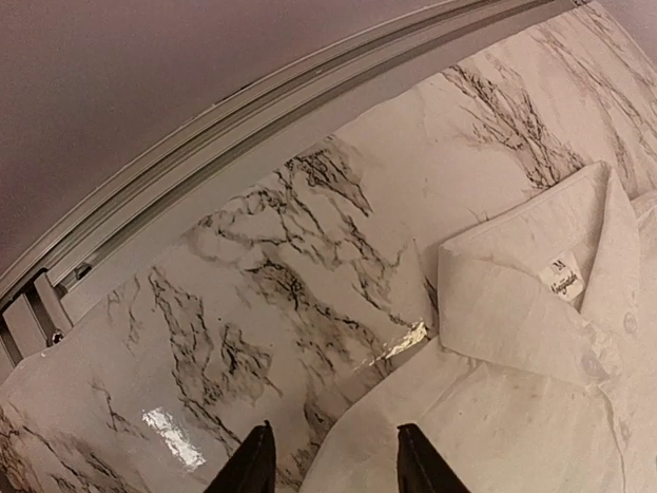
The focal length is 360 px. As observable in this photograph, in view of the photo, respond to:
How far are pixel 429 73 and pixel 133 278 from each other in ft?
0.65

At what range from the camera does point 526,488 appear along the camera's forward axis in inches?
5.44

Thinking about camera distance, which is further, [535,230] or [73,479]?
[535,230]

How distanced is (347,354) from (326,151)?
94mm

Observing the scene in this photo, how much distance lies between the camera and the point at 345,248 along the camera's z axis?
157 mm

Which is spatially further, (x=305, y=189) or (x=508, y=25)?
(x=508, y=25)

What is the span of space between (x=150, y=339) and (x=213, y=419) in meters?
0.04

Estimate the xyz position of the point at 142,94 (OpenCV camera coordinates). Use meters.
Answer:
(-0.095, -0.079, 0.155)

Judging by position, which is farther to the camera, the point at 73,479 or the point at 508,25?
the point at 508,25

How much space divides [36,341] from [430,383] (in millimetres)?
188

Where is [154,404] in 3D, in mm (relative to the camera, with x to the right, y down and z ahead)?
(-74, 66, 127)

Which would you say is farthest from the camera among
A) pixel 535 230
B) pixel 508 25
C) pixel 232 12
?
pixel 508 25

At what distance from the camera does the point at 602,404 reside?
156 millimetres

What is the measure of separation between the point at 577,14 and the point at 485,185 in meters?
0.30

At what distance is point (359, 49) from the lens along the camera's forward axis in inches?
7.45

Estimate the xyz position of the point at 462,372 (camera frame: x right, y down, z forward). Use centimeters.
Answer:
(6.1, 5.7, 14.8)

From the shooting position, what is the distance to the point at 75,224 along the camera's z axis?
144 millimetres

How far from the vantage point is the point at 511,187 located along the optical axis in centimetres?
18.1

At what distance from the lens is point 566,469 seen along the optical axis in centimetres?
14.3

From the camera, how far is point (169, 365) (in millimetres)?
133

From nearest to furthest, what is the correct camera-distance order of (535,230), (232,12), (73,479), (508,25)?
1. (73,479)
2. (232,12)
3. (535,230)
4. (508,25)

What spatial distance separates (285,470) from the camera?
12.9cm

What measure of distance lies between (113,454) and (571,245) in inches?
10.27
